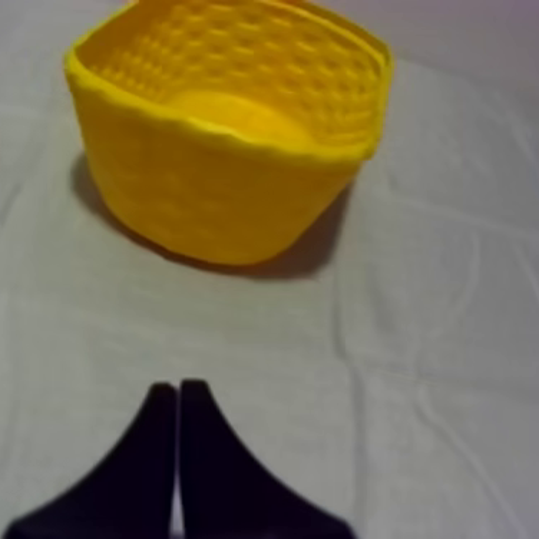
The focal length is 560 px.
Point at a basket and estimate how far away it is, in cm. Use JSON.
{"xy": [230, 89], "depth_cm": 45.4}
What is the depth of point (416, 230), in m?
0.396
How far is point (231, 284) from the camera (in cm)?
33.5
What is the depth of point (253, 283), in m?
0.339
